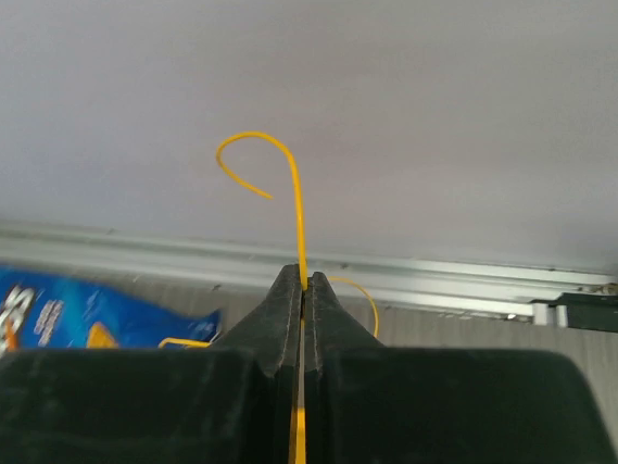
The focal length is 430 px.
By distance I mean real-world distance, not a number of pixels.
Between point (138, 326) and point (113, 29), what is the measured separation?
9.50 inches

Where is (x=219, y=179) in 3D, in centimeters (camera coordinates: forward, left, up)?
(29.7, 6.2, 3.6)

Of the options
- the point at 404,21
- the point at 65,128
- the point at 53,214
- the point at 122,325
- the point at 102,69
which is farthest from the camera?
the point at 53,214

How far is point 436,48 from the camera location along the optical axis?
15.9 centimetres

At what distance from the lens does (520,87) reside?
172 mm

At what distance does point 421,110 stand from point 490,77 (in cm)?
3.3

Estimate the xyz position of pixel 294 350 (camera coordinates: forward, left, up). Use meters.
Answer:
(0.082, 0.003, -0.023)

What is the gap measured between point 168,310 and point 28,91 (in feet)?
0.698

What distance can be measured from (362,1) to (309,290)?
10.0 centimetres

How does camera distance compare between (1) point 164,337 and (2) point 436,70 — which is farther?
(1) point 164,337

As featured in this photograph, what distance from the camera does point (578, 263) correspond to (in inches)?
14.00

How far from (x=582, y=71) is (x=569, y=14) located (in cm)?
3.0

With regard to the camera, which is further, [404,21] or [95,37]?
[95,37]

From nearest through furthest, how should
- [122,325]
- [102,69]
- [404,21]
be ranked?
[404,21]
[102,69]
[122,325]

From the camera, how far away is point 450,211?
29.3 cm

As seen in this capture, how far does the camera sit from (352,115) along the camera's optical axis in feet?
0.678

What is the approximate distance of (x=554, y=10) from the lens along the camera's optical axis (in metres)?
0.137

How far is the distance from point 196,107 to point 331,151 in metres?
0.077

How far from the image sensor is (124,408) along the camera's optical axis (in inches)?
1.26

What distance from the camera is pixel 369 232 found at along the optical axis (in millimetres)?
352

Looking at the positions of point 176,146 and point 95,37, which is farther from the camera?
point 176,146

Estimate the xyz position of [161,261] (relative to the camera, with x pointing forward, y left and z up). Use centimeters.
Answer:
(44.3, 15.4, -3.1)

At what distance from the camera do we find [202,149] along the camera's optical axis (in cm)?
26.0
